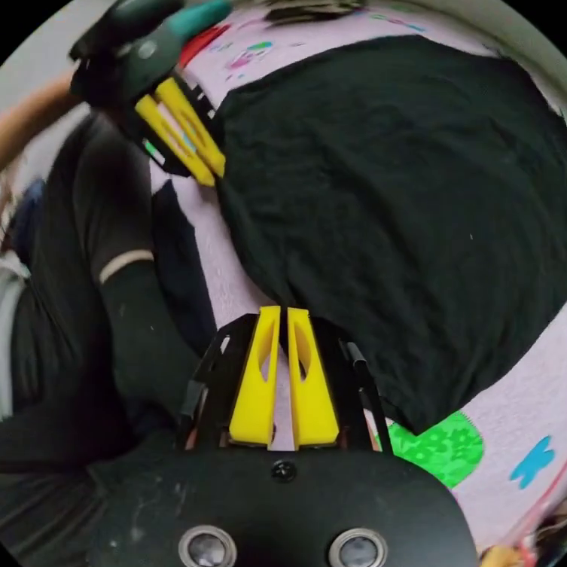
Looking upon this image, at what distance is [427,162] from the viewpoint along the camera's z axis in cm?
17.9

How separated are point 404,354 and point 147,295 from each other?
0.299 meters

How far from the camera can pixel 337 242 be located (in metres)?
0.206

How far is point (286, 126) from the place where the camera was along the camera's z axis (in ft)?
0.784

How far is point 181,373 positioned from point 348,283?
18.7 cm

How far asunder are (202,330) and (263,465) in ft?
0.734

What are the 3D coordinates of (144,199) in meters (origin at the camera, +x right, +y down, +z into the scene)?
(-0.220, -0.138, 0.284)

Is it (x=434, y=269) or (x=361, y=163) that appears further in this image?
(x=361, y=163)

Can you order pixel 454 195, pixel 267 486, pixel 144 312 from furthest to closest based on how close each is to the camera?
1. pixel 144 312
2. pixel 454 195
3. pixel 267 486

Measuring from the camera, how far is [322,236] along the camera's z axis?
0.212 m

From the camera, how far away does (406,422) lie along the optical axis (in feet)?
0.526

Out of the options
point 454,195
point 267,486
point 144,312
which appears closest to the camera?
point 267,486

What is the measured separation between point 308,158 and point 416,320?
21.0 cm

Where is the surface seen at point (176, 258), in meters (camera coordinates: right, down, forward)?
(-0.144, -0.036, 0.266)

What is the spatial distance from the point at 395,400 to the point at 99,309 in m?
0.382

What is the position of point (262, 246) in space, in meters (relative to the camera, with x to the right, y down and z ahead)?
(-0.023, -0.040, 0.229)

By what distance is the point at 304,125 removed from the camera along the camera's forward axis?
0.230 m

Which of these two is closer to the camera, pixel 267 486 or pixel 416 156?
pixel 267 486

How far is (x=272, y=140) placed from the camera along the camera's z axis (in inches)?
9.59

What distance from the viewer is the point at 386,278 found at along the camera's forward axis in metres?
0.186

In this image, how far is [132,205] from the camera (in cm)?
25.6

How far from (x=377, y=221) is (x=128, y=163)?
1.213 ft
